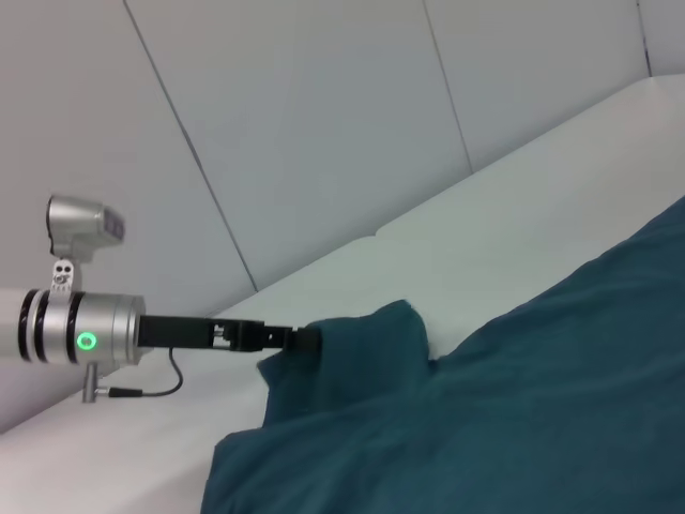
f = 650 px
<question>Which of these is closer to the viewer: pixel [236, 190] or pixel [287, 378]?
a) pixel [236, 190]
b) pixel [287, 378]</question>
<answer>b</answer>
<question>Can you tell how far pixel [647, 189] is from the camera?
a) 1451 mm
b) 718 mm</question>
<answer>b</answer>
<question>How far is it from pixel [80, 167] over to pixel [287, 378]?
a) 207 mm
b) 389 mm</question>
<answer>b</answer>
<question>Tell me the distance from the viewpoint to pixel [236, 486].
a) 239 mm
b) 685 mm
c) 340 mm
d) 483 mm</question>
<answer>d</answer>
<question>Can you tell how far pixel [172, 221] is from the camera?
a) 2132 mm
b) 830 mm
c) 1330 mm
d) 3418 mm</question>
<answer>b</answer>
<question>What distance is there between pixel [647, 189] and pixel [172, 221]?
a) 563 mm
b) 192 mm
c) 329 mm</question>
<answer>a</answer>
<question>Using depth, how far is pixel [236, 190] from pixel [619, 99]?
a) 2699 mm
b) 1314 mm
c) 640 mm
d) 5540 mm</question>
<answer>c</answer>
